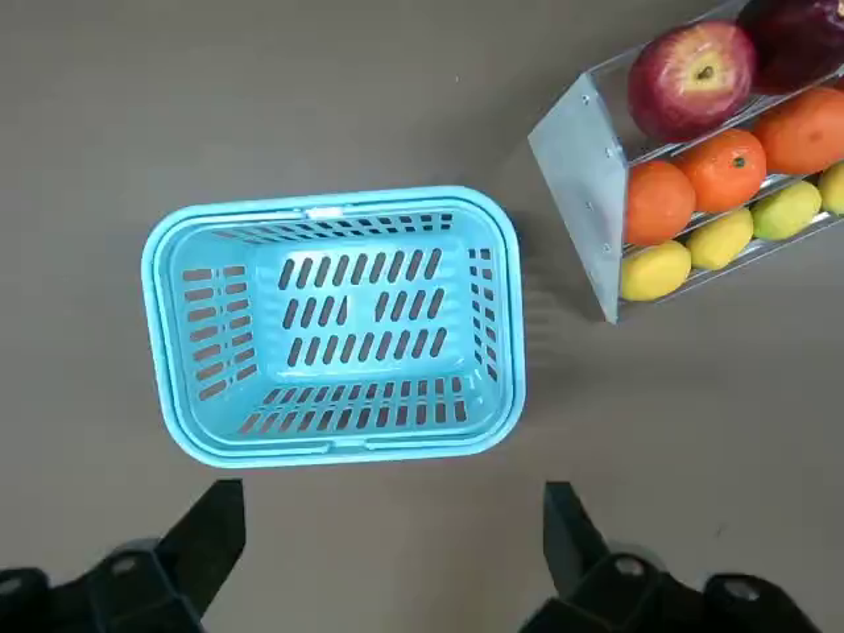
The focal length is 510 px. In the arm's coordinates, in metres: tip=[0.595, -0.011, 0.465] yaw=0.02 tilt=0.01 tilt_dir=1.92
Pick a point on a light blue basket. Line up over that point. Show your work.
Light blue basket: at (330, 205)
Spot straight below the gripper: (425, 321)
Gap right in the image ≈ -0.075 m
Gap up in the image ≈ 0.118 m
Image right, in the arm's axes = (cos(yaw), sin(yaw)) = (cos(0.02), sin(0.02)) = (1.000, 0.020)
Image up, in the arm's axes = (-sin(yaw), cos(yaw)) = (-0.020, 1.000)
Move = gap right · image right + gap up · image up = -0.075 · (1.000, 0.020) + 0.118 · (-0.020, 1.000) = (-0.077, 0.116) m
Goal = tip + move = (0.595, -0.011) + (-0.077, 0.116) = (0.518, 0.105) m
Distance to move = √((-0.077)² + 0.116²) = 0.139 m
Lined up before the move (within 0.02 m)? 0.139 ≥ 0.02, so no
